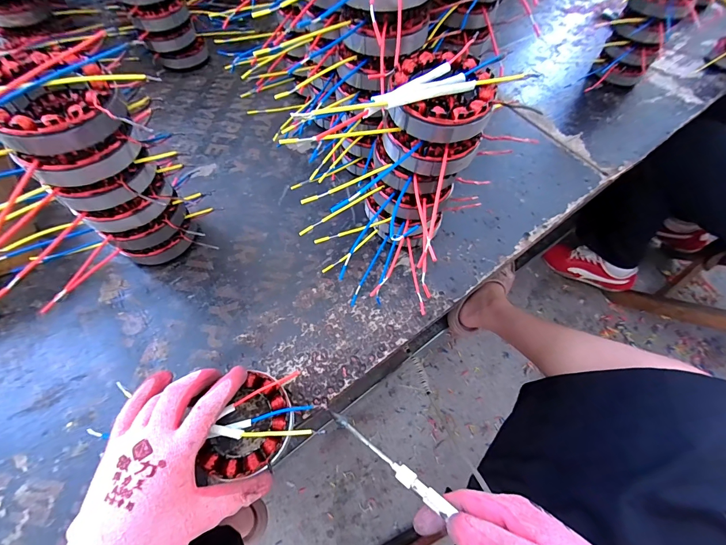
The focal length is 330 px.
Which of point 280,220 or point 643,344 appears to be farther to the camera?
point 643,344

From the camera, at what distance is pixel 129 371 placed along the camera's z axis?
1.069ft

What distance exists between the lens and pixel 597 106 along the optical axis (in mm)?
559

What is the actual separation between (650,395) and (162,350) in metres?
0.560

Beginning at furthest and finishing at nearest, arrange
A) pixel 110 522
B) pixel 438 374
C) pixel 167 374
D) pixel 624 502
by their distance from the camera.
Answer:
pixel 438 374
pixel 624 502
pixel 167 374
pixel 110 522

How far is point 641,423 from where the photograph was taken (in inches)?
15.20

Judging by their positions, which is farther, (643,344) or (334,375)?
(643,344)

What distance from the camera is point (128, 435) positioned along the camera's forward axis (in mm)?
246

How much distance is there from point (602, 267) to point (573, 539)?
899 mm

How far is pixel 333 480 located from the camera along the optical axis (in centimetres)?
76.2

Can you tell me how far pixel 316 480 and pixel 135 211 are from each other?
71.4cm

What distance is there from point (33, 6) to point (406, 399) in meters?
1.001

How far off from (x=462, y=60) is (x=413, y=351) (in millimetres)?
599

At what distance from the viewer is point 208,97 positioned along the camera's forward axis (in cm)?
54.4

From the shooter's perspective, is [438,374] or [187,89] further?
[438,374]

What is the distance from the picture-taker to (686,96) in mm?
578

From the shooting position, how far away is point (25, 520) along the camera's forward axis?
267 mm

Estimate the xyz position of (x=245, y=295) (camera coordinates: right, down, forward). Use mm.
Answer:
(-135, 26, 374)

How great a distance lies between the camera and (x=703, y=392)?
368 mm

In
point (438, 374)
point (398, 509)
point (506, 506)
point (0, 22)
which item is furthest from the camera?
point (438, 374)

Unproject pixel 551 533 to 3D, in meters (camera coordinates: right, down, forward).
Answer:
(0.126, 0.175, 0.219)

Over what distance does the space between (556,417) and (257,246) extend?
1.623 ft

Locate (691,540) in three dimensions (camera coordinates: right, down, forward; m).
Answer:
(0.320, 0.262, 0.320)
